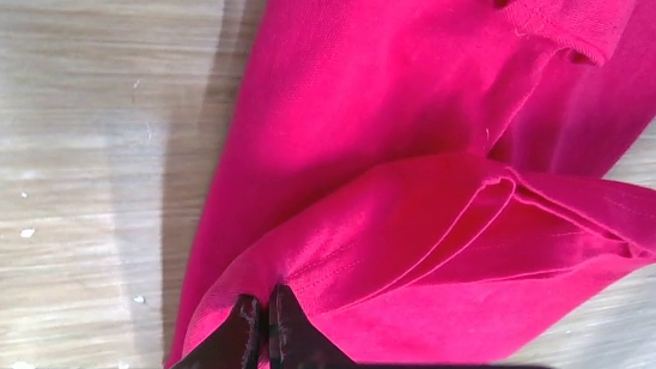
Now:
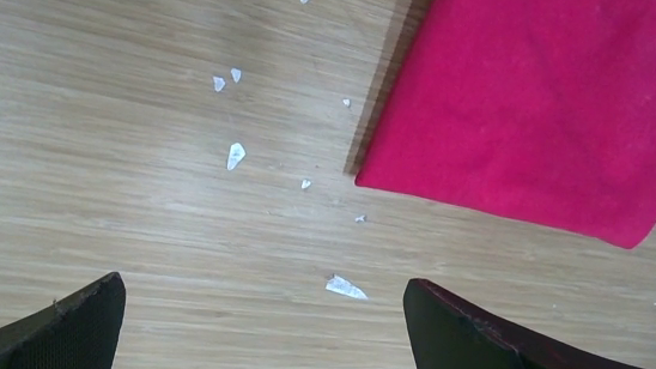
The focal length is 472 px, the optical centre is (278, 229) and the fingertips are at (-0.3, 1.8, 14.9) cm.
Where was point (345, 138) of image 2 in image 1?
[152, 326]
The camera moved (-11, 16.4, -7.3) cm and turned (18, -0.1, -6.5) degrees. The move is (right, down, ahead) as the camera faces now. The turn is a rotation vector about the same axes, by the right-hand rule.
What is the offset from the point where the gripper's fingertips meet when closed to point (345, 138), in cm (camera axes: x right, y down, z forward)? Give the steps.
In image 1: (152, 326)
Lens distortion: small
Corrected for the turn = (152, 326) rotated by (-18, 0.1, 6.5) degrees = (117, 479)
Parallax in y = 479 − 138 = 341 px
Pixels from centre = 479 − 229 = 250 px
Depth = (focal length × move down − pixels from centre × move ahead) ÷ parallax = (472 × 16.4 − 250 × (-7.3)) ÷ 341 = (7740.8 − (-1825)) ÷ 341 = 9565.8 ÷ 341 = 28.1 cm
Right of the camera = (x − centre x) × depth ÷ focal length = (345 − 278) × 28.1 ÷ 472 = 4.0 cm
Down from the camera = (y − centre y) × depth ÷ focal length = (138 − 229) × 28.1 ÷ 472 = -5.4 cm
From the fingertips = (right, down, depth) − fingertips = (4.0, -5.4, 28.1) − (-0.3, 1.8, 14.9) = (4.3, -7.2, 13.2) cm
Would the fingertips close on that exact spot? no
